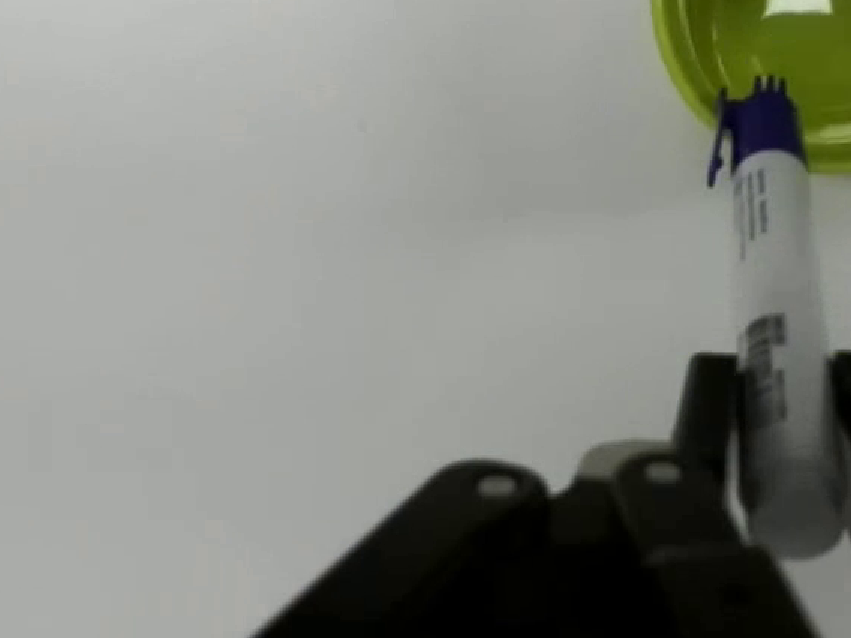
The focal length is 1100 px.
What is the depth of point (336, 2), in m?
0.37
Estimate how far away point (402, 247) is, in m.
0.38
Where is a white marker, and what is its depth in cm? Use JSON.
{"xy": [790, 436], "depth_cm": 15.3}
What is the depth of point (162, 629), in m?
0.42
